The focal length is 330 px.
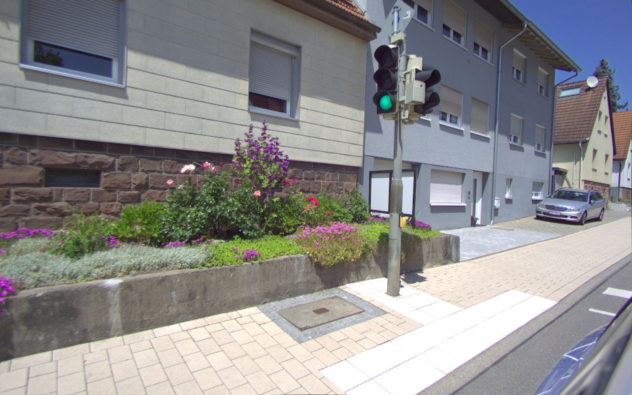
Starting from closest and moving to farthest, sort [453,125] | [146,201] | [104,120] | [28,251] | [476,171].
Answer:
[28,251] → [104,120] → [146,201] → [453,125] → [476,171]

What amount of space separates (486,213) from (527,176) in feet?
13.3

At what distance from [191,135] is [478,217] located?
35.3ft

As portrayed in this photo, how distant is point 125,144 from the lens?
5096mm

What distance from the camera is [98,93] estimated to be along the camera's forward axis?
4.83 meters

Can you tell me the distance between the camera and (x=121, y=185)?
5088 millimetres

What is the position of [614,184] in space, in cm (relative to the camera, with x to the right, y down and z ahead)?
(2875, -85, 3107)

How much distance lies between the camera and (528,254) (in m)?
7.47

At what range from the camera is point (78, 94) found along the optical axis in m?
4.66

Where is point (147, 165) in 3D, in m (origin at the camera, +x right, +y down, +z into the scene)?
(-2.65, -0.43, 5.29)

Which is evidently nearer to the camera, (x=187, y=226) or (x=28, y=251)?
(x=28, y=251)

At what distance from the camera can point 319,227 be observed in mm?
5058

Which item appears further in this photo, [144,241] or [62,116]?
[62,116]

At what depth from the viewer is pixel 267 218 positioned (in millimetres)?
5068

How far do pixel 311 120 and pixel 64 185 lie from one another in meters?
4.63

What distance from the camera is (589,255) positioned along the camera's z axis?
7.63 metres

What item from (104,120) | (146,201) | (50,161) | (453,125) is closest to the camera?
(50,161)

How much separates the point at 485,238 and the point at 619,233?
6.35 meters

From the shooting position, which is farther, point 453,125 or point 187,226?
point 453,125

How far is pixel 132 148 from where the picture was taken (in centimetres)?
516

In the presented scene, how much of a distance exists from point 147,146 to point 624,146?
4121 centimetres

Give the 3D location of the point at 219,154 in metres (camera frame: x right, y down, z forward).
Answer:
(-1.72, -0.71, 6.06)

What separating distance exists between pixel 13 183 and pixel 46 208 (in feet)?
1.57
